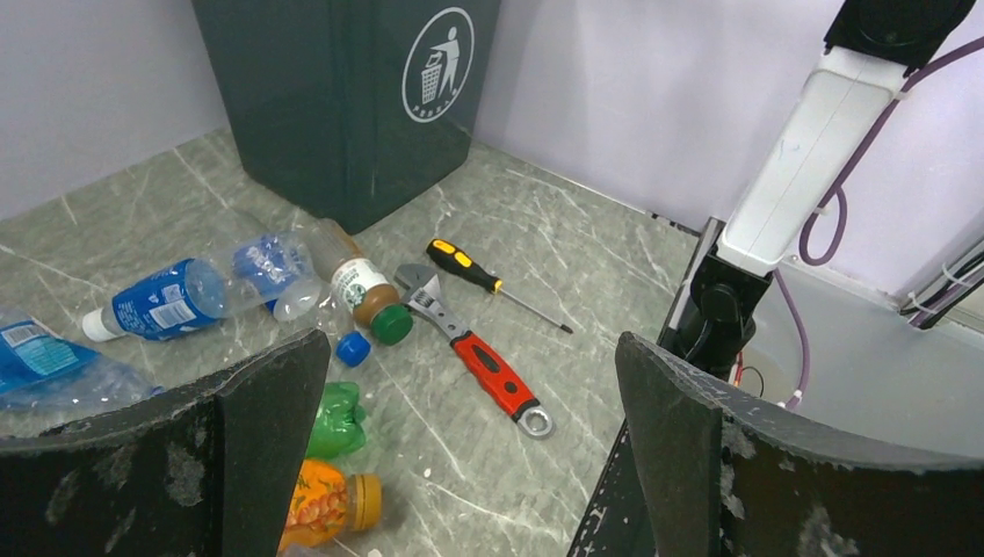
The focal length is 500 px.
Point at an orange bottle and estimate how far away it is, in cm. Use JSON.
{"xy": [325, 505], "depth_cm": 35.3}
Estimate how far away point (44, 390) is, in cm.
39.4
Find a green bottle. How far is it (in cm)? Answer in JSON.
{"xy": [338, 419], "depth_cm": 39.6}
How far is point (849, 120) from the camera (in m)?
0.354
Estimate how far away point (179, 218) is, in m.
0.608
